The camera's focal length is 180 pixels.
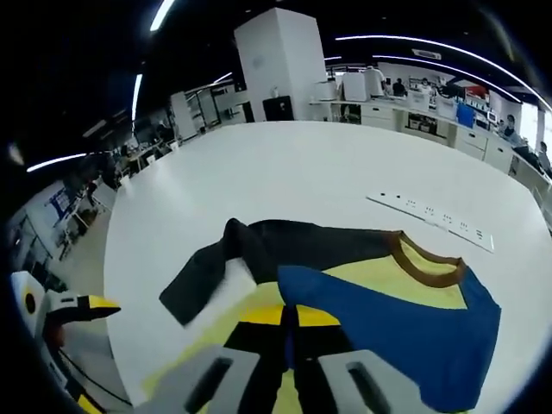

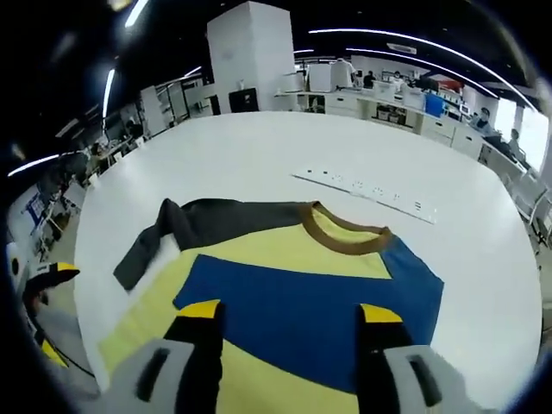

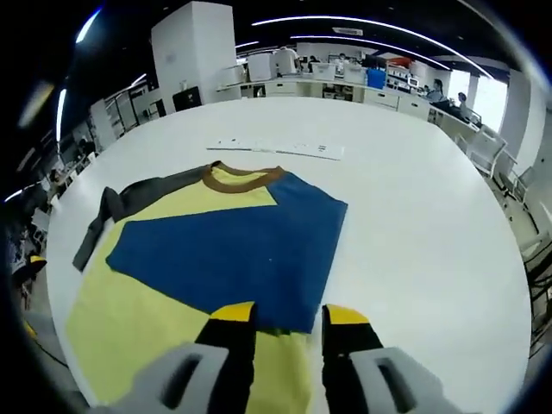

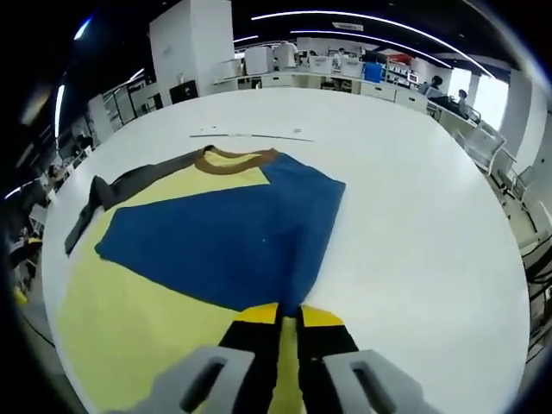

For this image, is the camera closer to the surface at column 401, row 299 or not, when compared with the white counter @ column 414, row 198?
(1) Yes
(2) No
(1)
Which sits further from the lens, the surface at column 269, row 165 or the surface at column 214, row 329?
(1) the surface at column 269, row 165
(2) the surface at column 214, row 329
(1)
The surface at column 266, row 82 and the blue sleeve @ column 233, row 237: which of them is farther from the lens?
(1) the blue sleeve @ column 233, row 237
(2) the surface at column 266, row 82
(2)
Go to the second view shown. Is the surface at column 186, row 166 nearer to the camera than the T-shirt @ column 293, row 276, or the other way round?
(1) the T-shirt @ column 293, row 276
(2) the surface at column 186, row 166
(1)
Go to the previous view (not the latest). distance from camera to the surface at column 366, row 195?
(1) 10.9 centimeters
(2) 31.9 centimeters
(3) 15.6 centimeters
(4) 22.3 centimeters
(4)
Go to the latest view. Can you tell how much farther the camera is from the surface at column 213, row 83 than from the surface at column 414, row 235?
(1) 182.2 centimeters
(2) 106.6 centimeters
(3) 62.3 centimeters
(1)
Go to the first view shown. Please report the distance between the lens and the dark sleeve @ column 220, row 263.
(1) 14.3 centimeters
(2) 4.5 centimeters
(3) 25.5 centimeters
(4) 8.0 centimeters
(3)
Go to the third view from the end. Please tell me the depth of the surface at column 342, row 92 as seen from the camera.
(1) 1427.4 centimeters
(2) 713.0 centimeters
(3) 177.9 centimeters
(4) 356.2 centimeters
(3)
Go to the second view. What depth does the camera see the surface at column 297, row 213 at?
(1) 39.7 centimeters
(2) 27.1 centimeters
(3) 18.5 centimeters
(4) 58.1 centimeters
(2)
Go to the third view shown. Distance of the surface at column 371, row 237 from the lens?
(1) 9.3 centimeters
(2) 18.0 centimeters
(2)
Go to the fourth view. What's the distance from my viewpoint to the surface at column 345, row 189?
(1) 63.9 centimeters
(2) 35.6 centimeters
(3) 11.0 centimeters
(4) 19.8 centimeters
(4)
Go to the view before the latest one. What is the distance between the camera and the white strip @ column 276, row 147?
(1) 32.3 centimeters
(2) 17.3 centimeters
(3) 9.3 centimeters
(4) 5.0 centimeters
(1)
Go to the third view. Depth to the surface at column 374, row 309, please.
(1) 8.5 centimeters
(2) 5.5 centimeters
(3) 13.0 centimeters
(3)
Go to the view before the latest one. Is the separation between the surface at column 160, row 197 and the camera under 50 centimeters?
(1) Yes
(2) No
(1)
